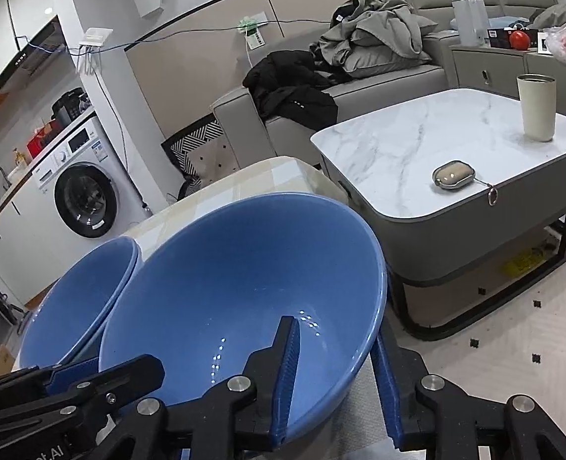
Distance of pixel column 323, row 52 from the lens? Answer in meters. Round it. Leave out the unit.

1.65

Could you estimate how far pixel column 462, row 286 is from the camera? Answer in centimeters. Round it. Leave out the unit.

69

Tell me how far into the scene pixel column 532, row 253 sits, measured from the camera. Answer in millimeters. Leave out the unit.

649

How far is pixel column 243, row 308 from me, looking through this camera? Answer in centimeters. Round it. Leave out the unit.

23

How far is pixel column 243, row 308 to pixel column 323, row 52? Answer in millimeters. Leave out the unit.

1851

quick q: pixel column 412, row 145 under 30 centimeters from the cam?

no

